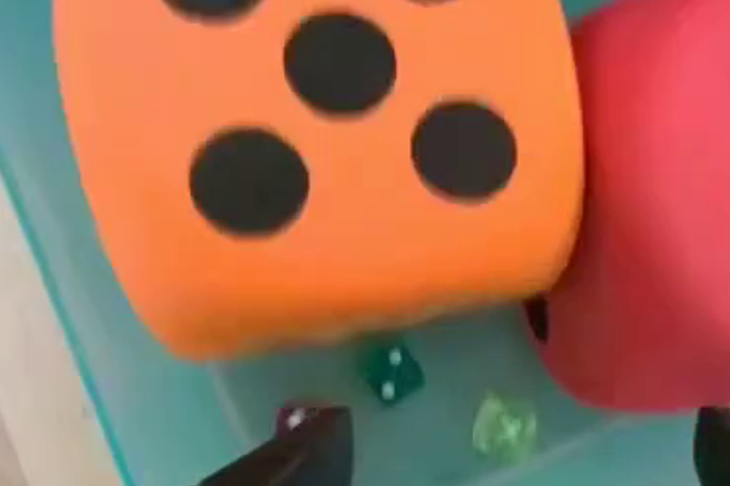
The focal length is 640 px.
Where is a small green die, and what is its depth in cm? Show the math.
Position in the image: (389, 363)
Endpoints: (373, 345), (408, 395)
Span in the image = √((408 - 373)² + (395 - 345)²) = 61 px
True span ≈ 1.6 cm
Distance = focal length · true span / span in the image = 640 · 1.6 / 61 = 16.8 cm
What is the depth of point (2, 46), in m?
0.159
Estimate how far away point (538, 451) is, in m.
0.178
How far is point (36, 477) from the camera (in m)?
0.151
